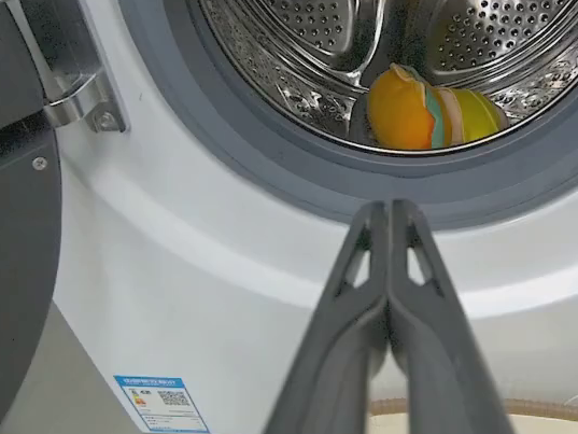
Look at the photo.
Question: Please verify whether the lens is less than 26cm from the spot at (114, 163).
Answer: nope

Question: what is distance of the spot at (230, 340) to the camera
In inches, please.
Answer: 19.5in

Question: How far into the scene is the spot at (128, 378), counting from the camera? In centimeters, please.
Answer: 57.3cm

